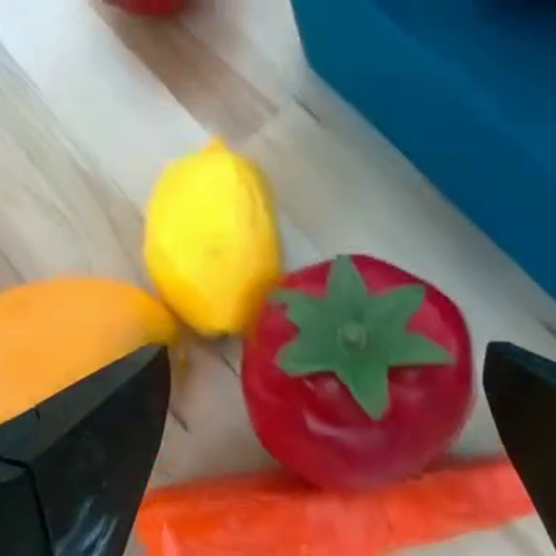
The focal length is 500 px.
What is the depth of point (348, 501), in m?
0.155
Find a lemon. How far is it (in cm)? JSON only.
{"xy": [210, 233], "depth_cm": 15.6}
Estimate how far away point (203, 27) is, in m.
0.230
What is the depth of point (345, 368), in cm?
12.2
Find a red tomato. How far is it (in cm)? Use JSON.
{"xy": [355, 368], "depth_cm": 12.2}
